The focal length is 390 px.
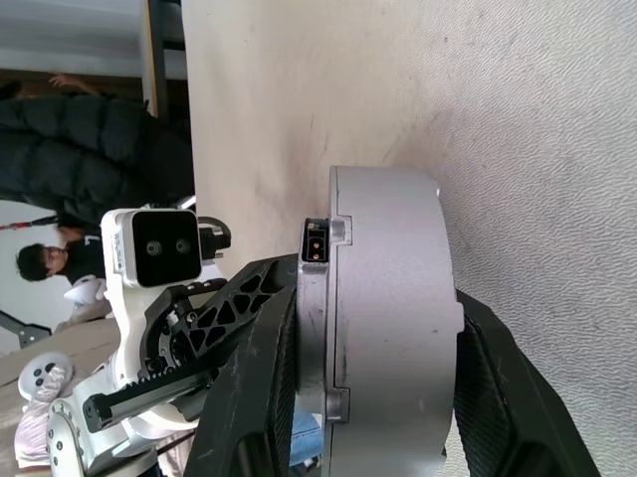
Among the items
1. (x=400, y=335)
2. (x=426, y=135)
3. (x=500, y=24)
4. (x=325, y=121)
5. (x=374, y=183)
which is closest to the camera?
(x=400, y=335)

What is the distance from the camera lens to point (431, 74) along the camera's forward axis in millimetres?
164

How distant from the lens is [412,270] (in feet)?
0.26

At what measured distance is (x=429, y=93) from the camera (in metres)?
0.17

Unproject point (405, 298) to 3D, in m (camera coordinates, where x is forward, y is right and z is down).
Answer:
(0.077, 0.018, 0.012)

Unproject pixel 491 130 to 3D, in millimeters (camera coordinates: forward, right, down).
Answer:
(139, 64, -38)

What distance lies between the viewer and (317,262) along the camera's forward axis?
0.282 ft

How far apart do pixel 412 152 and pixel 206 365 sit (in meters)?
0.13

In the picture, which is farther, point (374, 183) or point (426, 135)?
point (426, 135)

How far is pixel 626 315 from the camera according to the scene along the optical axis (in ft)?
0.34

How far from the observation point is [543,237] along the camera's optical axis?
12.3 cm

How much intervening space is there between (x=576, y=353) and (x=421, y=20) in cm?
14.2

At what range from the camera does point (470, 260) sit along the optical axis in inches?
5.91

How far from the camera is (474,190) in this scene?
0.483 ft

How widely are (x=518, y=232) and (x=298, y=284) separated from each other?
0.09m

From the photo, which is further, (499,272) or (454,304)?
(499,272)

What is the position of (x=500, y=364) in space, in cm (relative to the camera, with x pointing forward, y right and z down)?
(6.9, 3.3, 2.2)

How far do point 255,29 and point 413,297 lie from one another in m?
0.34

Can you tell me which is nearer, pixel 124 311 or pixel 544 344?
pixel 544 344

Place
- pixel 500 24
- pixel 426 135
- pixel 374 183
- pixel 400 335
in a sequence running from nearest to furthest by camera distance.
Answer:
pixel 400 335, pixel 374 183, pixel 500 24, pixel 426 135

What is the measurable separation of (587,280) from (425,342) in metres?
0.07

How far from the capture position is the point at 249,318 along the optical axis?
142 millimetres

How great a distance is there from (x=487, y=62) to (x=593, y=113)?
0.04 m
